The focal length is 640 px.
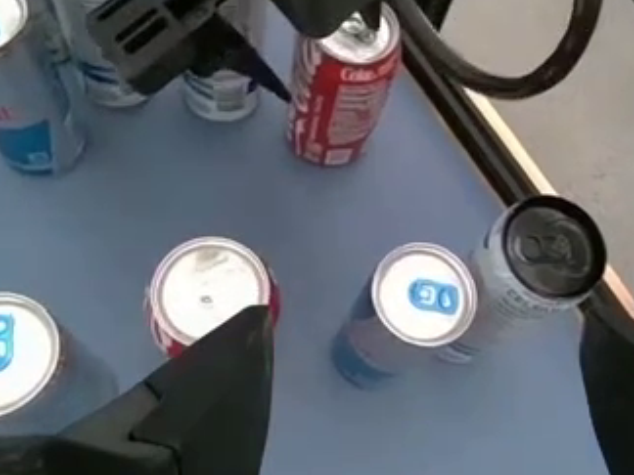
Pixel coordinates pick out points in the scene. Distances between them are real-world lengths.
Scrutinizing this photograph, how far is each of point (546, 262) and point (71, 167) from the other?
1.058ft

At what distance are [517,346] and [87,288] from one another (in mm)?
291

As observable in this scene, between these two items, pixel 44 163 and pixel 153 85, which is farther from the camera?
pixel 44 163

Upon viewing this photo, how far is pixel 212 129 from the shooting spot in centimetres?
47.3

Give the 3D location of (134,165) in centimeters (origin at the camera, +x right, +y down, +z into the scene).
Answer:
(-12.7, -5.1, 45.7)

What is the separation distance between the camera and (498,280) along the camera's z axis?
29.6cm

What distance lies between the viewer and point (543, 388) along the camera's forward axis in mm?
426

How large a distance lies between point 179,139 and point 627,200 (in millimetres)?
1258

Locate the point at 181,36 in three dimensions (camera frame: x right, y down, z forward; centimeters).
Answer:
(-5.9, -8.9, 28.5)

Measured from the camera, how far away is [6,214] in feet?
1.425

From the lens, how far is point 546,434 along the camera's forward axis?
41.4 cm

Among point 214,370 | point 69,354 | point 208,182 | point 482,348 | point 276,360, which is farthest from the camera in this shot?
point 208,182

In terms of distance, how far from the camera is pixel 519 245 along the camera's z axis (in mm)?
292

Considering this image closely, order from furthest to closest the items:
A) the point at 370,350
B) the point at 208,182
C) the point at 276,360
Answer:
the point at 208,182, the point at 276,360, the point at 370,350

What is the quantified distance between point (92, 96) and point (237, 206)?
128 millimetres

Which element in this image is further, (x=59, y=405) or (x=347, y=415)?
(x=347, y=415)

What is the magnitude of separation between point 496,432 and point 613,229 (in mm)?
1127

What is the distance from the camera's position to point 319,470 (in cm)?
39.4

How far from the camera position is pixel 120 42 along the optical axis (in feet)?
0.961

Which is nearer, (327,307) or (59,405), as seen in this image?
(59,405)

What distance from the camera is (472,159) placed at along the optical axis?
1.608 ft

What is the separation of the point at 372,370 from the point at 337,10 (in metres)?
0.205

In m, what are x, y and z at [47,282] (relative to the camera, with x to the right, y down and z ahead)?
(-0.169, 0.028, 0.420)
